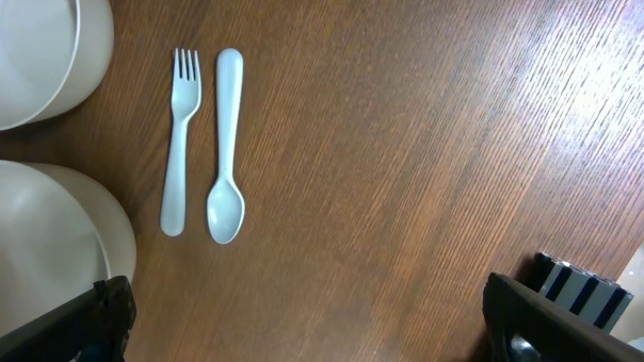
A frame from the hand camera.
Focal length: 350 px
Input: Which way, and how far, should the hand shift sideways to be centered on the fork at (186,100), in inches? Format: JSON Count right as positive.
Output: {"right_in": -3.8}
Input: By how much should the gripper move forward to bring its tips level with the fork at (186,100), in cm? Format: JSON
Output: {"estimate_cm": 21.5}
